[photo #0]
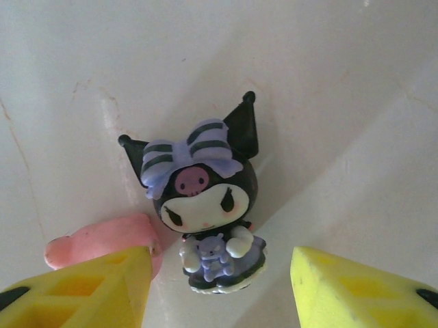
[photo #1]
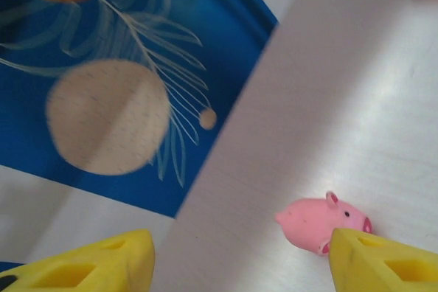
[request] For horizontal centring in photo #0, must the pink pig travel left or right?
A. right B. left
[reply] A
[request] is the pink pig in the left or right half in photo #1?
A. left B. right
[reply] B
